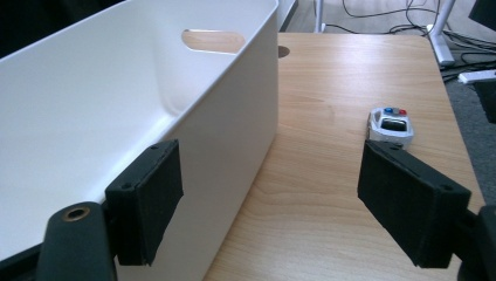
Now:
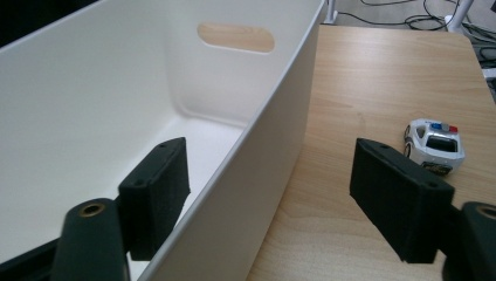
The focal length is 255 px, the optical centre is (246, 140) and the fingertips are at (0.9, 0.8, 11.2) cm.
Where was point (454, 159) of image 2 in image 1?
[404, 137]
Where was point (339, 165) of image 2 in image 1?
[310, 150]
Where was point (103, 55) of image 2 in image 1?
[98, 59]
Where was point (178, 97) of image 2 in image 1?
[166, 98]
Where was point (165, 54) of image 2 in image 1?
[154, 59]
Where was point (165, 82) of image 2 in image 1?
[154, 84]
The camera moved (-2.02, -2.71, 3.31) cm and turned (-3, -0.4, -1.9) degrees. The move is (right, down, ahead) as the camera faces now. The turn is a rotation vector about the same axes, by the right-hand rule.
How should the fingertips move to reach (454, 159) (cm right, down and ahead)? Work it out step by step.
Same point in image 1: (404, 137)
Lens distortion: small
Without the rotation = (404, 137) rotated by (3, 0.4, 1.9) degrees = (407, 129)
Shift in x = 407 - 454 = -47 px
Pixels from centre = 407 - 246 = 161 px
Depth = (focal length * move right - pixels from centre * move ahead) / shift = (255 * (-2.02) - 161 * 3.31) / (-47) = (-515.1 - 532.91) / (-47) = -1048.01 / (-47) = 22.3 cm
Right of the camera ≈ 18.4 cm
Down from the camera ≈ 1.7 cm
From the fingertips = (right, down, depth) - fingertips = (18.4, 1.7, 22.3) - (0.9, 0.8, 11.2) = (17.5, 0.9, 11.1) cm
Between the fingers? no
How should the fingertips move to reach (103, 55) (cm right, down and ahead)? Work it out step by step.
Same point in image 1: (98, 59)
Lens distortion: small
Without the rotation = (98, 59) rotated by (3, 0.4, 1.9) degrees = (101, 39)
Shift in y = 39 - 55 = -16 px
Pixels from centre = 39 - 140 = -101 px
Depth = (focal length * move down - pixels from centre * move ahead) / shift = (255 * (-2.71) - (-101) * 3.31) / (-16) = (-691.05 - (-334.31)) / (-16) = -356.74 / (-16) = 22.3 cm
Right of the camera ≈ -12.7 cm
Down from the camera ≈ -7.5 cm
From the fingertips = (right, down, depth) - fingertips = (-12.7, -7.5, 22.3) - (0.9, 0.8, 11.2) = (-13.6, -8.3, 11.1) cm
Between the fingers? no
